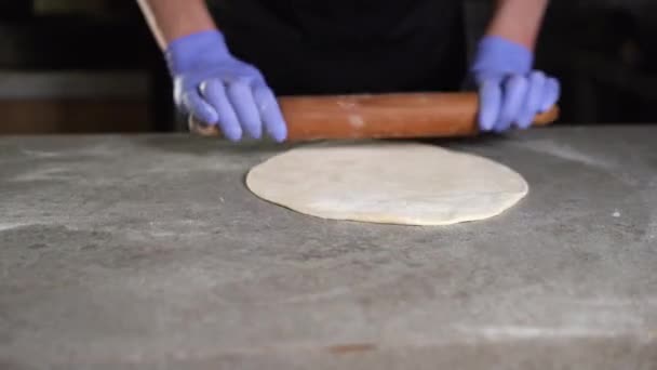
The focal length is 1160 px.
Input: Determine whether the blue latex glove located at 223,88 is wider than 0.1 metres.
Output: no
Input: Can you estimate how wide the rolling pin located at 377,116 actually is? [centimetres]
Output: I'd say 4.4 centimetres.
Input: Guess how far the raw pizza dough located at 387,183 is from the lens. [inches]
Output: Looks like 50.7 inches.
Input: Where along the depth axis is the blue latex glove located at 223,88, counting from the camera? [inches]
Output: Close to 51.9 inches.
